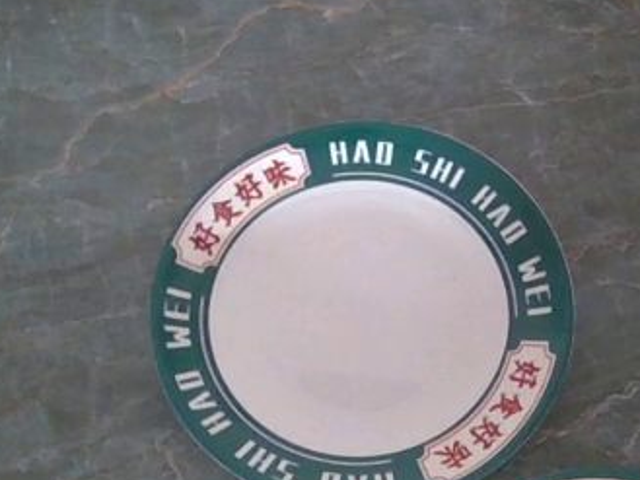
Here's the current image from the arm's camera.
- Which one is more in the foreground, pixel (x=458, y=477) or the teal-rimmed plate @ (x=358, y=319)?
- Pixel (x=458, y=477)
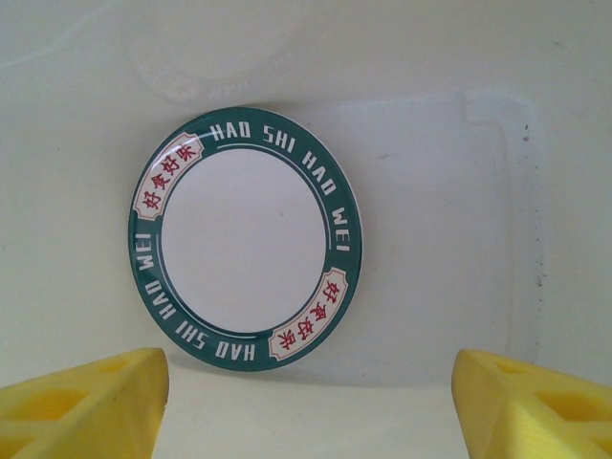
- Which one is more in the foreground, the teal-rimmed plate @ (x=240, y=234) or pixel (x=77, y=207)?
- The teal-rimmed plate @ (x=240, y=234)
